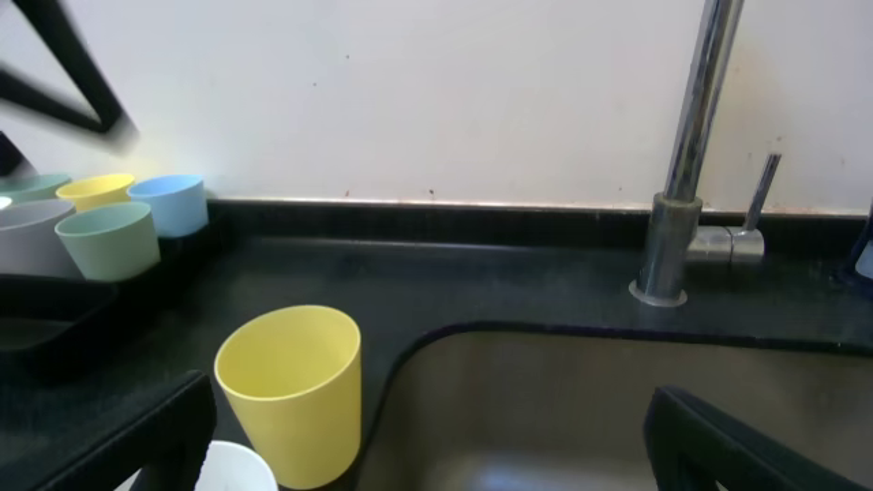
**Question:** Which way should I push the faucet to get it closer to the yellow cup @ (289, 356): right or left, from the camera's view?
**Answer:** left

**Question:** Shove the faucet away from the yellow cup: does it go left or right in this picture?
**Answer:** right

**Question:** Trimming the image from the bottom edge upward, which of the faucet or the yellow cup stays visible longer?
**Answer:** the faucet

